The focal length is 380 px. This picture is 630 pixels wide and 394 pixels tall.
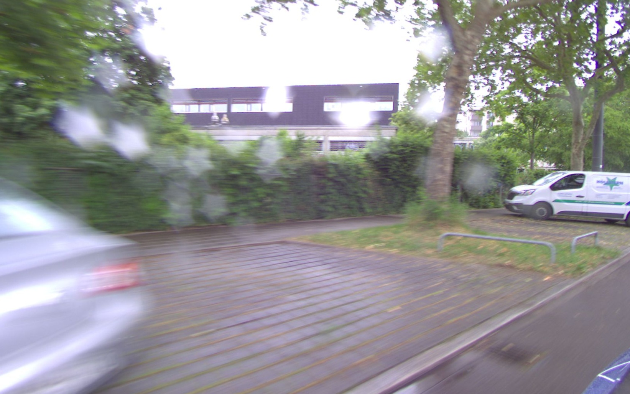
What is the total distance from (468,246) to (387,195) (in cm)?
613

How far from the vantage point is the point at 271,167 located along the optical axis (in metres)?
10.4

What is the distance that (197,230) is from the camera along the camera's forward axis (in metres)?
8.69

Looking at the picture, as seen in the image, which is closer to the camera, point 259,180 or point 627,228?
point 259,180

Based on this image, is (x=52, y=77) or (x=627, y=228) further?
(x=627, y=228)

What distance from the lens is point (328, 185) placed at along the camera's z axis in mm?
11639

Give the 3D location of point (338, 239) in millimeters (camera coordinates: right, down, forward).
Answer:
(489, 843, 7950)

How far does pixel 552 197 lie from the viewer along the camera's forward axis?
14.6m

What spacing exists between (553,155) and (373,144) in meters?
24.1

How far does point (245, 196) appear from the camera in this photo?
9761 millimetres

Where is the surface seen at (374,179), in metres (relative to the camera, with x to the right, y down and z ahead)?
(2.07, -0.59, 13.33)

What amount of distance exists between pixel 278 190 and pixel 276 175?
381 mm

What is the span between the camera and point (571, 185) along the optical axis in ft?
47.7

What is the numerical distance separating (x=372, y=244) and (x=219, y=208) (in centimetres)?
382

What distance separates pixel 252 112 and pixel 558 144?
1334 inches

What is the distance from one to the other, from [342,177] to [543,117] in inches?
843

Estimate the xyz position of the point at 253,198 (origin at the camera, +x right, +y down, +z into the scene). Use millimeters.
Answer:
(-1583, 35, 9712)

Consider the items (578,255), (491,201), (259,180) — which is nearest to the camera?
(578,255)

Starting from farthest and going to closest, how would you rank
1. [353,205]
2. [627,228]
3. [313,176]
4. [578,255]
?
[627,228]
[353,205]
[313,176]
[578,255]

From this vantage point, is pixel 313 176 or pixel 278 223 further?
pixel 313 176

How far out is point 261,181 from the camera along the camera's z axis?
10.1m

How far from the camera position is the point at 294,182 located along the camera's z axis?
36.0 feet

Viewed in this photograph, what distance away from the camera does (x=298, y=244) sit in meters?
7.46
